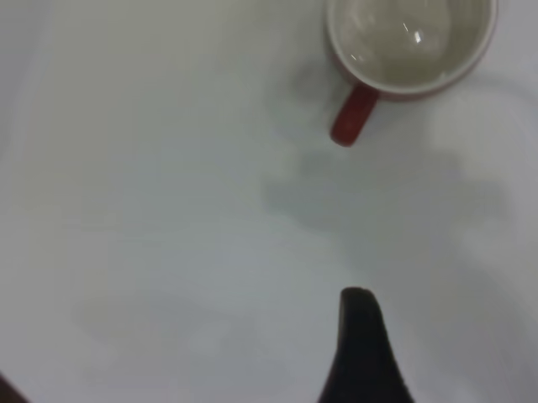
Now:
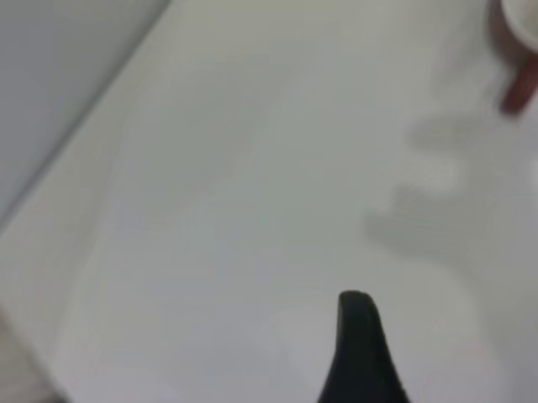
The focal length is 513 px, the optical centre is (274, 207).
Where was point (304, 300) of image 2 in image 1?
[314, 200]
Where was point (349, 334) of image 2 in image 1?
on the gripper
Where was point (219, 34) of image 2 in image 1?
out of view
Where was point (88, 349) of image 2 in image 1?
[20, 293]
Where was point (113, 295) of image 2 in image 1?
[46, 218]
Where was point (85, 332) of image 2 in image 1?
[12, 272]
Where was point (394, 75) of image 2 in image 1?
out of view
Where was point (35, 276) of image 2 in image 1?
out of view
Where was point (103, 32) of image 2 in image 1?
out of view
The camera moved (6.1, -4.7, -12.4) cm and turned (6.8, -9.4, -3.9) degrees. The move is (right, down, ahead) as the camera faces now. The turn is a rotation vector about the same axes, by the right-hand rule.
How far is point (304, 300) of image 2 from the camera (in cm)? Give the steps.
Match in image 1: (314, 200)
Lens distortion: small
Without the rotation = (314, 200) rotated by (-6.8, 9.4, 3.9) degrees = (399, 268)
Disparity in x = 399 - 304 = 95 px
Pixels from centre = 399 - 274 = 125 px
Depth = (focal length * move right - pixels from centre * move ahead) / disparity = (513 * 6.1 - 125 * (-12.4)) / 95 = (3129.3 - (-1550)) / 95 = 4679.3 / 95 = 49.3 cm
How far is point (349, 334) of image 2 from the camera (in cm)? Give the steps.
Match in image 1: it moves with the camera, so can't triangulate
Depth ≈ 10.8 cm
